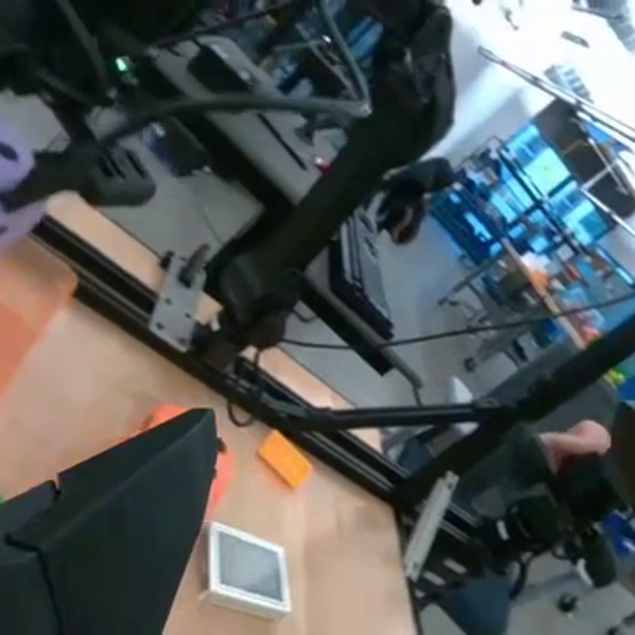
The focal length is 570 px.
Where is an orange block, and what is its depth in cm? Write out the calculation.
Location: (281, 455)
Endpoints: (266, 440), (304, 478)
Span in the image = sqrt((304 - 266)**2 + (478 - 440)**2) = 54 px
Real span ~ 6.7 cm
Depth = focal length * real span / span in the image = 570 * 6.7 / 54 = 70.7 cm
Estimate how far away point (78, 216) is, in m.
0.684
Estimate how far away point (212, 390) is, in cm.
67.9
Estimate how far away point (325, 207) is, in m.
0.577
